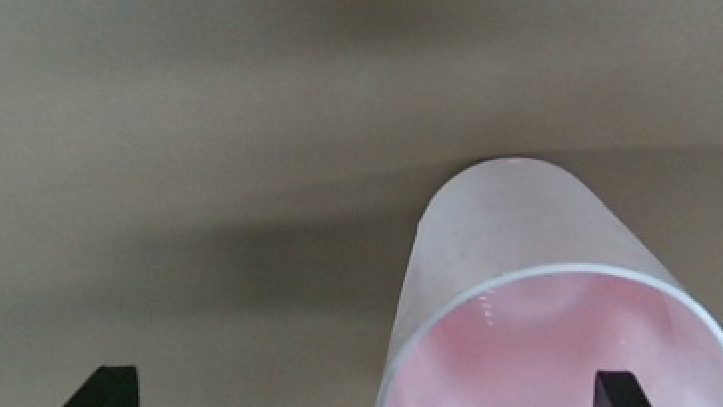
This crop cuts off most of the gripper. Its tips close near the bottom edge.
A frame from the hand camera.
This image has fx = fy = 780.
The gripper's remaining advance to be level with the cup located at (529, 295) is 7.2 cm.
The TCP must translate sideways to align with the cup, by 4.4 cm to the right.
